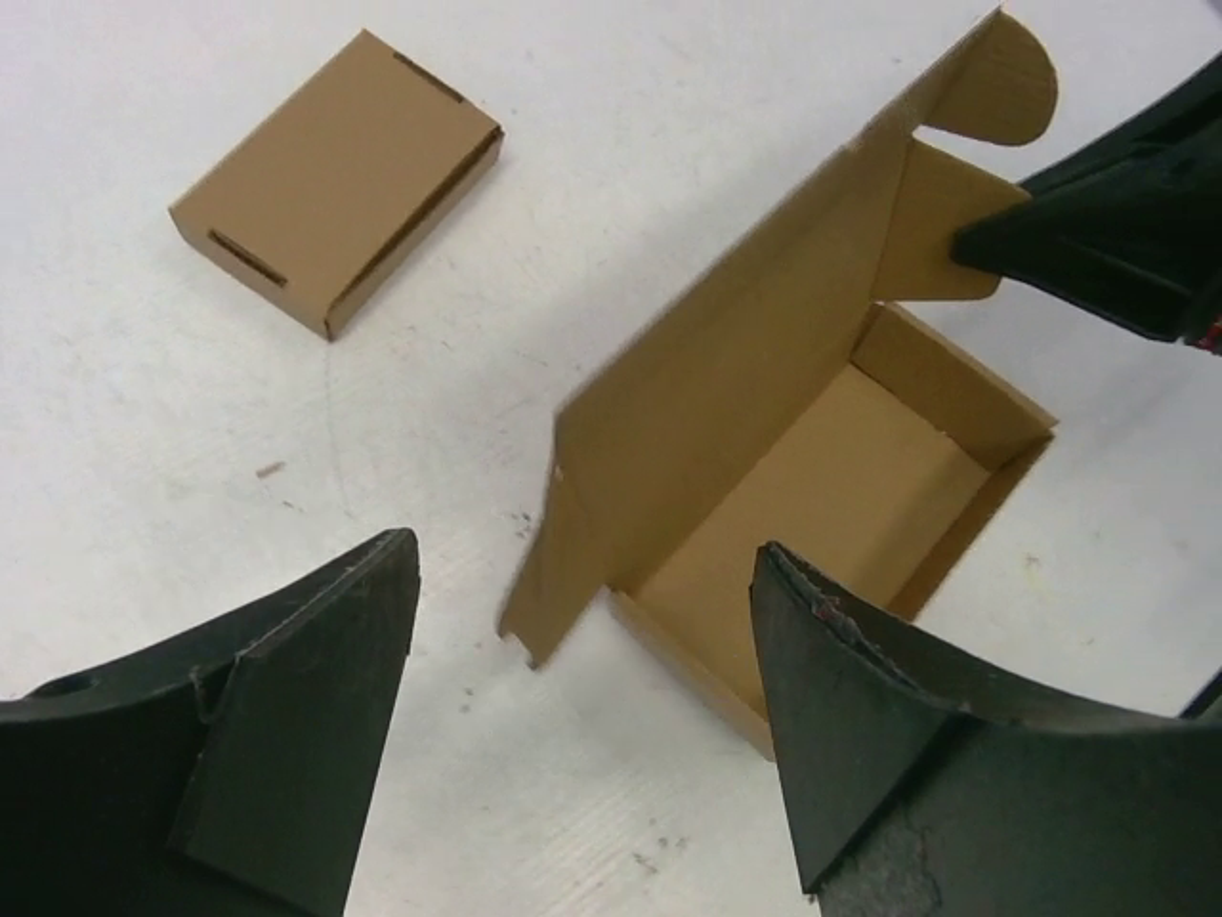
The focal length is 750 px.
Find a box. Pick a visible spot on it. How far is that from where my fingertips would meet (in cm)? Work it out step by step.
Where the fingertips would meet: pixel (581, 553), depth ≈ 14.9 cm
Box: pixel (337, 186), depth ≈ 33.1 cm
Forward = object depth - fingertip depth = 33.1 - 14.9 = 18.2 cm
Right of the fingertips ≈ -11.5 cm
Down from the fingertips ≈ -14.1 cm
Distance = √(forward² + right² + down²) = √(18.2² + (-11.5)² + (-14.1)²) = 25.7 cm
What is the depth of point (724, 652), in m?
0.336
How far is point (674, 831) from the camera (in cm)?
31.7
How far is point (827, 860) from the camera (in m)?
0.095
